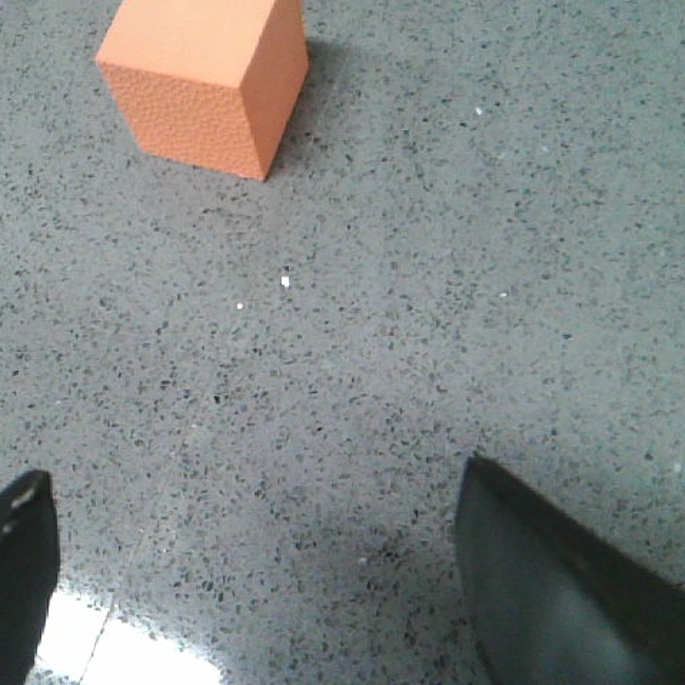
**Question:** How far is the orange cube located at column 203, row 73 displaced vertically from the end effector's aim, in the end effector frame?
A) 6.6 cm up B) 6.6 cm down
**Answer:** A)

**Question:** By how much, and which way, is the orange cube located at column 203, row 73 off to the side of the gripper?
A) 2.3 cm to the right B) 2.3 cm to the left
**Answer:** B)

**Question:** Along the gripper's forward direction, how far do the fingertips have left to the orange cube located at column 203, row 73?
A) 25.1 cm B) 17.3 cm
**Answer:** B)

